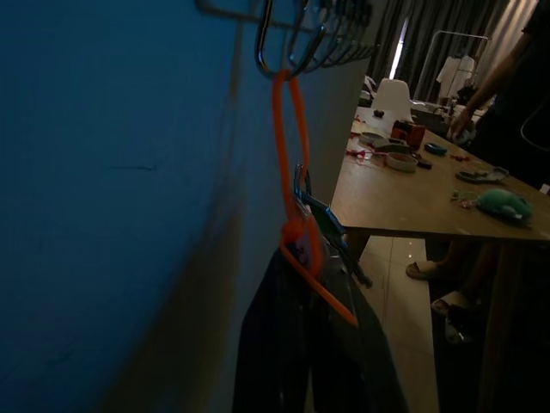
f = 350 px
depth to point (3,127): 2.0 in
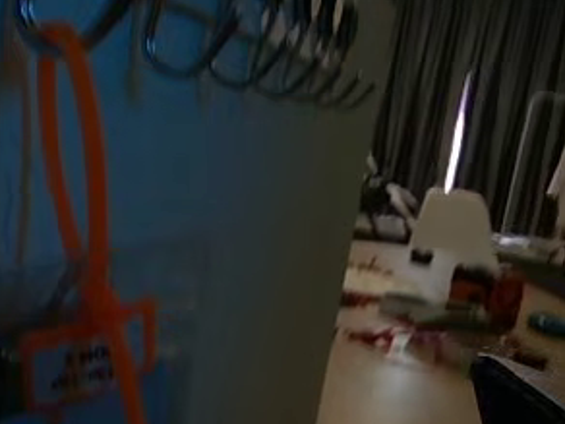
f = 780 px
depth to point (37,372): 5.2 in
